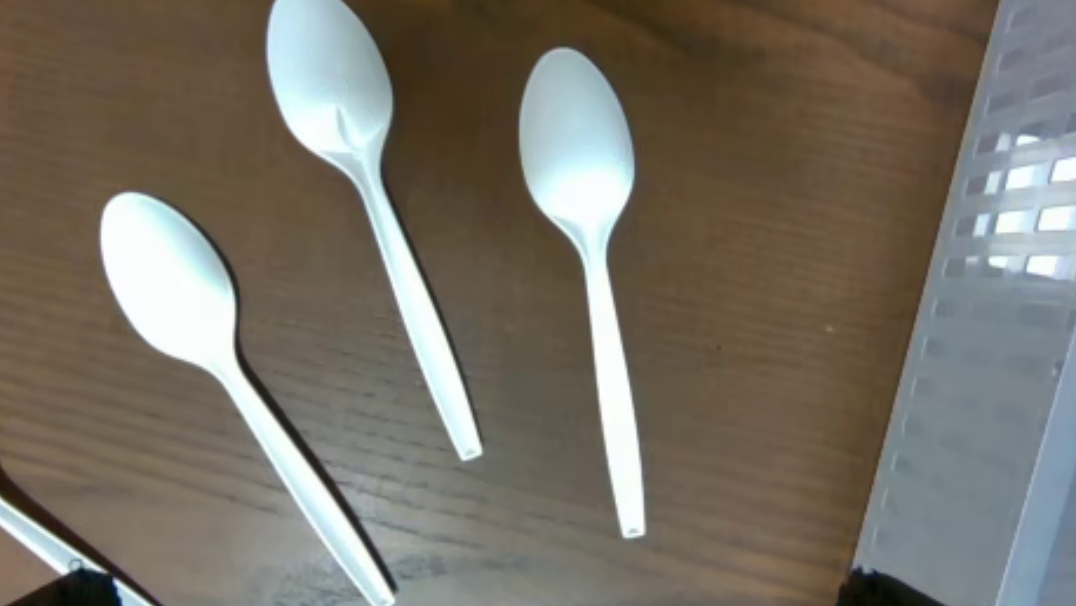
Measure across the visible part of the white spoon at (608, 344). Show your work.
Real size ≈ 16.9 cm
Edge pixels: (559, 49), (640, 533)
Size in pixels = √((640 - 559)² + (533 - 49)²) = 491 px
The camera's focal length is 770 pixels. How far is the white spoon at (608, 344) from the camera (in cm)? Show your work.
Distance = focal length · real size / size in pixels = 770 · 16.9 / 491 = 26.5 cm
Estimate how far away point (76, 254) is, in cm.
25.8
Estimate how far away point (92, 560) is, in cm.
27.1
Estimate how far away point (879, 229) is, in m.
0.263
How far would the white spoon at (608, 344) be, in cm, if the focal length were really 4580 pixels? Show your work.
Distance = focal length · real size / size in pixels = 4580 · 16.9 / 491 = 157.6 cm
